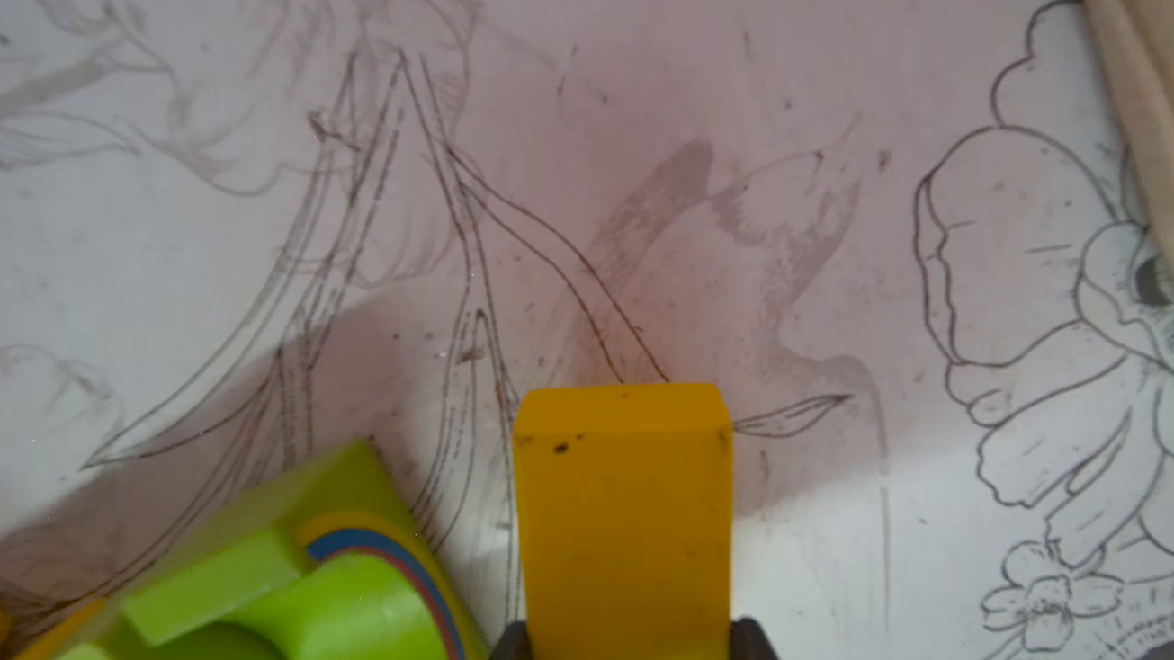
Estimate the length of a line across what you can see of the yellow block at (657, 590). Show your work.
True span ≈ 3.0 cm
Opposite edges: (527, 594), (731, 589)
Apparent span = √((731 − 527)² + (594 − 589)²) = 204 px
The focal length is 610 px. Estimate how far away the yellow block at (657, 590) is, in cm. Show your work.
Depth = focal length × true span ÷ apparent span = 610 × 3.0 ÷ 204 = 9.0 cm
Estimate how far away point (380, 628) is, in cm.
10.5
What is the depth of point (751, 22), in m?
0.098
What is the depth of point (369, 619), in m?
0.105
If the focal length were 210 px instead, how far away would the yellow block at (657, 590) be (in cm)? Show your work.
Depth = focal length × true span ÷ apparent span = 210 × 3.0 ÷ 204 = 3.1 cm
